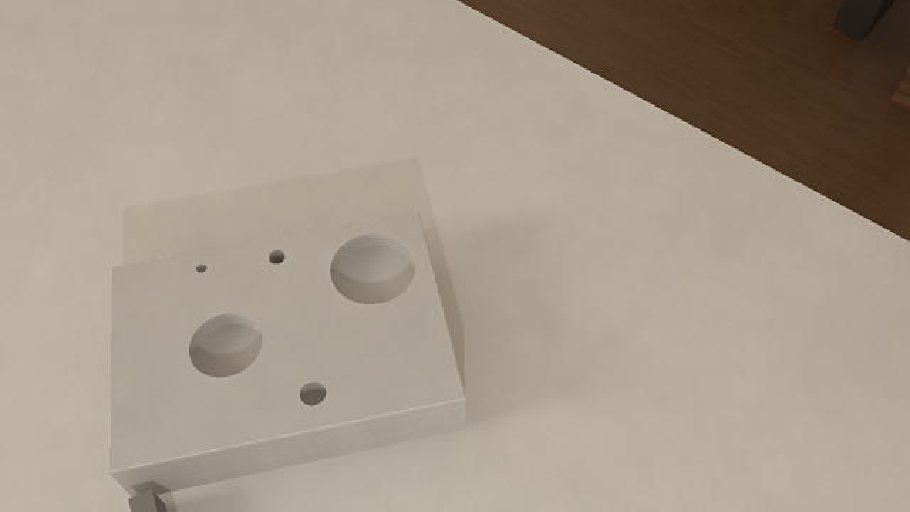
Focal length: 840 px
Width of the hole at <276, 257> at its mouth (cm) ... 0.8
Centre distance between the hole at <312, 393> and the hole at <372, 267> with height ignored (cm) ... 6.8
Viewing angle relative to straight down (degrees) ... 35
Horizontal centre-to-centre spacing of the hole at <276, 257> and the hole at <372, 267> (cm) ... 4.7
